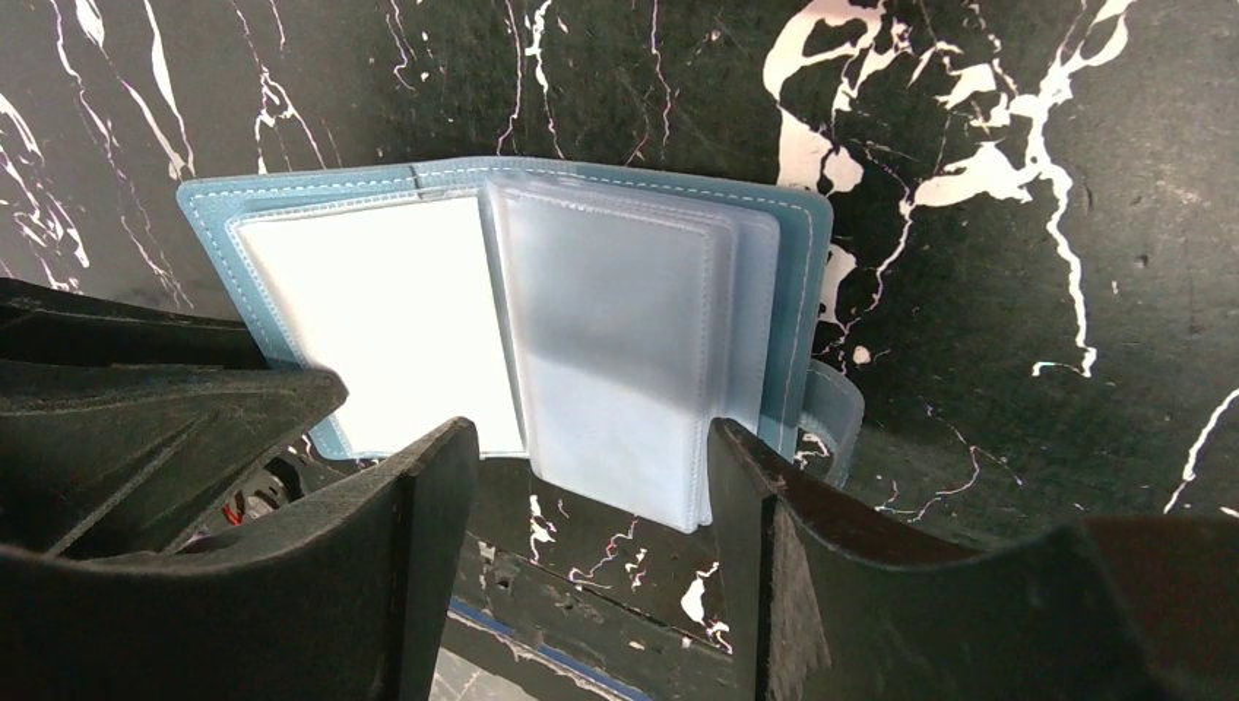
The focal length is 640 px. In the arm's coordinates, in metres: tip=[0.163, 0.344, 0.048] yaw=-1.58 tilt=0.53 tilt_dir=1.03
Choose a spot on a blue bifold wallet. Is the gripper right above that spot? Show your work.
Blue bifold wallet: pixel (561, 300)
Going straight down, the gripper lands at: (624, 384)
Offset right in the picture: about -0.017 m
Offset up in the picture: about 0.021 m
Picture right, in the arm's axes = (cos(yaw), sin(yaw)) = (cos(-1.58), sin(-1.58)) = (-0.009, -1.000)
Picture up, in the arm's axes = (-sin(yaw), cos(yaw)) = (1.000, -0.009)
Move = offset right * picture right + offset up * picture up = -0.017 * (-0.009, -1.000) + 0.021 * (1.000, -0.009) = (0.021, 0.017) m
Goal = tip + move = (0.163, 0.344) + (0.021, 0.017) = (0.184, 0.361) m
Length of the move = sqrt(0.021^2 + 0.017^2) = 0.027 m
Lined up (within 0.02 m)? 0.027 >= 0.02, so no
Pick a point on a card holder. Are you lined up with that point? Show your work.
Card holder: pixel (617, 273)
Going straight down, the gripper lands at: (624, 384)
Offset right in the picture: about -0.001 m
Offset up in the picture: about 0.032 m
Picture right, in the arm's axes = (cos(yaw), sin(yaw)) = (cos(-1.58), sin(-1.58)) = (-0.009, -1.000)
Picture up, in the arm's axes = (-sin(yaw), cos(yaw)) = (1.000, -0.009)
Move = offset right * picture right + offset up * picture up = -0.001 * (-0.009, -1.000) + 0.032 * (1.000, -0.009) = (0.032, 0.001) m
Goal = tip + move = (0.163, 0.344) + (0.032, 0.001) = (0.195, 0.345) m
Length of the move = sqrt(0.032^2 + 0.001^2) = 0.032 m
Lined up (within 0.02 m)? 0.032 >= 0.02, so no
